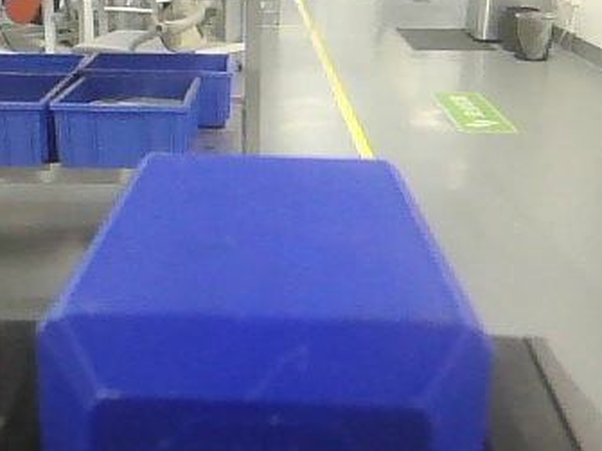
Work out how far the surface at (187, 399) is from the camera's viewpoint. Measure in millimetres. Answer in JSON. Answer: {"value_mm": 76}
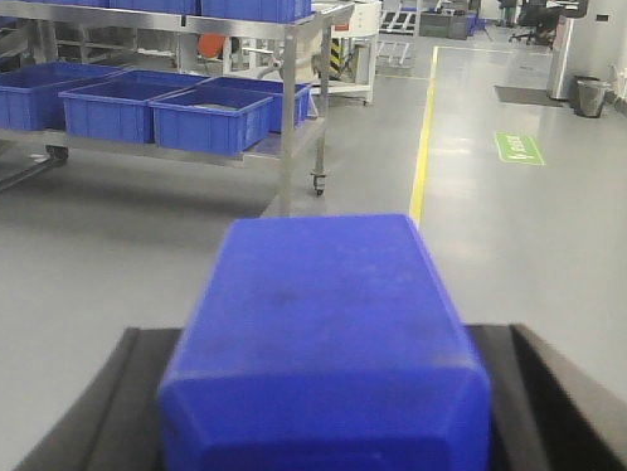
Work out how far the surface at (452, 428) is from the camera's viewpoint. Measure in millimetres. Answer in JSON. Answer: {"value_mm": 70}
